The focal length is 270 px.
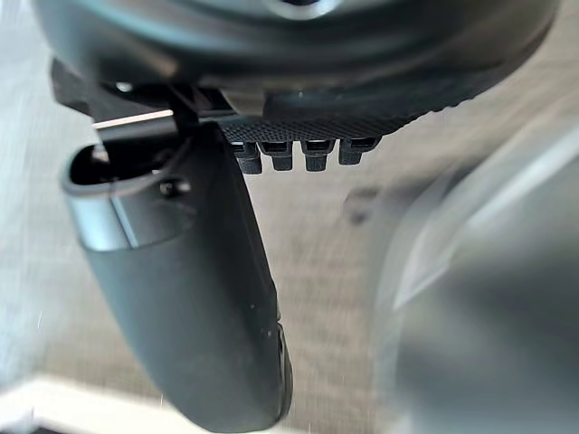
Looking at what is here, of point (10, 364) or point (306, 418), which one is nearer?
point (306, 418)

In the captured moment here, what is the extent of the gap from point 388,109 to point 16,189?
44.83 inches

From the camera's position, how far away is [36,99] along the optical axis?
78.3 cm

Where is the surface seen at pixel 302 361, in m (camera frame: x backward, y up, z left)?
(-0.599, -0.311, -0.018)

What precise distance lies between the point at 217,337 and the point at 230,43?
59mm

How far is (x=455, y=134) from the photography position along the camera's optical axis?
534 mm

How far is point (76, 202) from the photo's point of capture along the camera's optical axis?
46 mm

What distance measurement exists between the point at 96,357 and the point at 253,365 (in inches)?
36.00

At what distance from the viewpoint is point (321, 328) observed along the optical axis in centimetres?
59.0

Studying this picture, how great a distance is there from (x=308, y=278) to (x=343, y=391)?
0.251 metres

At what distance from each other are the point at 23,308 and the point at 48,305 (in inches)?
4.32

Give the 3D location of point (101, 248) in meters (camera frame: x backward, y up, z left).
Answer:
(-0.048, -0.005, 0.034)

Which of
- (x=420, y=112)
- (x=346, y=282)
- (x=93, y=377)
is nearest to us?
(x=420, y=112)

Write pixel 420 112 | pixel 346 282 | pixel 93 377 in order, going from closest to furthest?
pixel 420 112 → pixel 346 282 → pixel 93 377

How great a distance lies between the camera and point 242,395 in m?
0.075

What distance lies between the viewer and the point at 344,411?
578 mm

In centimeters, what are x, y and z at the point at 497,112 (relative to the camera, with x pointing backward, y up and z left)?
(-51.8, 20.7, -38.9)

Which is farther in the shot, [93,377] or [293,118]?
[93,377]

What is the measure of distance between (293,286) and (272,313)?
534mm

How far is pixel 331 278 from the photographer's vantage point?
58.5 cm

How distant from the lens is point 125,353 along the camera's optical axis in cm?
71.6

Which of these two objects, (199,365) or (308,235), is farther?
(308,235)

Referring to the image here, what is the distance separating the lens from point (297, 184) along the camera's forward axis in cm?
60.1
